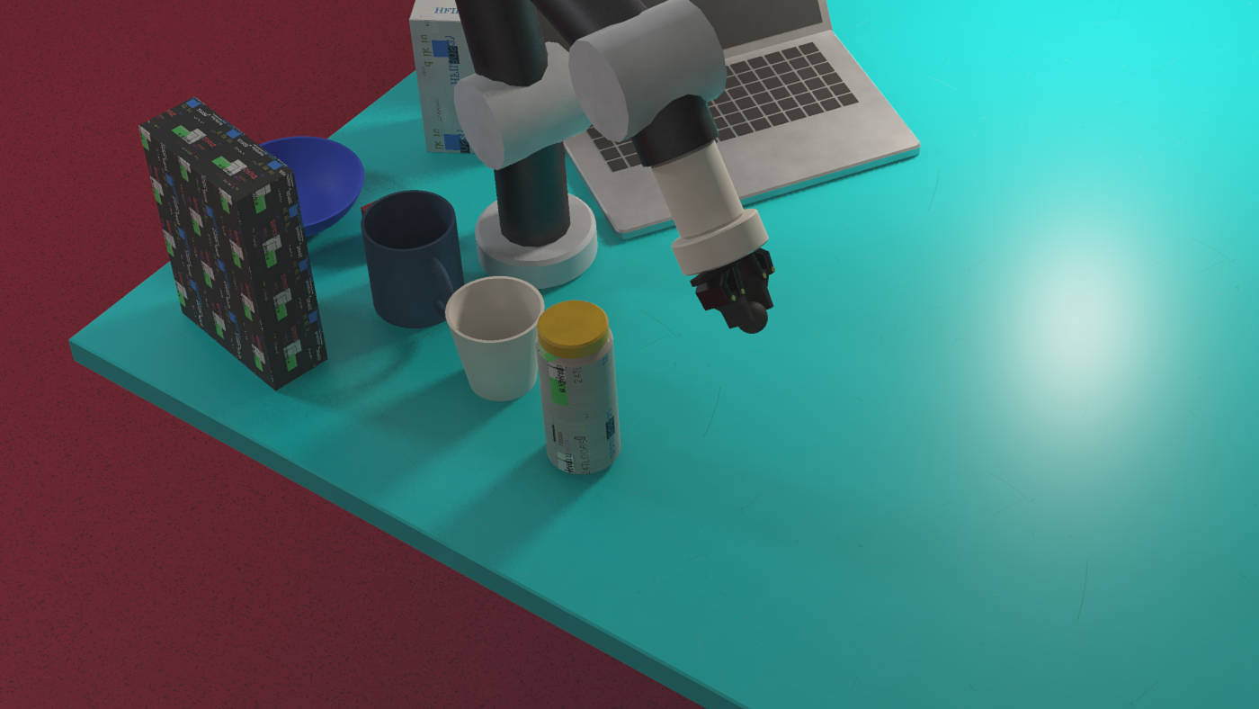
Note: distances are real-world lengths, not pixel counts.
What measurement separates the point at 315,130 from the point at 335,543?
2.624ft

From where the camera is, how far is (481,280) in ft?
7.12

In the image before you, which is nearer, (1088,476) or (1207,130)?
(1088,476)

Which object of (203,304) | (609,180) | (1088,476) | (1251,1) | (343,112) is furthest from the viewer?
(343,112)

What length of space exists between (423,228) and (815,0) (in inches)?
20.49

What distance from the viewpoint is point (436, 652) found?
275.2 cm

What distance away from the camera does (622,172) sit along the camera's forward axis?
2.38 m

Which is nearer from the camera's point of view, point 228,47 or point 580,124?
point 580,124

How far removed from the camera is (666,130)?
1926 millimetres

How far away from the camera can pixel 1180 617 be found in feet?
6.42

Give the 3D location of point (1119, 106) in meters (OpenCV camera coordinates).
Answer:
(0.487, -0.246, 2.441)

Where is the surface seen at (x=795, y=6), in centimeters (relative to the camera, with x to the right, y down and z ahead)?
(17.1, -35.7, 252.4)

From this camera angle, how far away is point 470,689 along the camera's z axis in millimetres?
2711

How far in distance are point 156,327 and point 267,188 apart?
0.27 meters

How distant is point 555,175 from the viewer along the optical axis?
2.23m

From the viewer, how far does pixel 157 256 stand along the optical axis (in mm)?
3278

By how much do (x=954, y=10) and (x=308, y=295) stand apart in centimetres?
80.6

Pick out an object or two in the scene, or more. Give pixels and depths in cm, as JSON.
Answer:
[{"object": "jar", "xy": [578, 387], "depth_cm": 202.8}, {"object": "cup", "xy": [496, 335], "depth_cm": 220.6}]
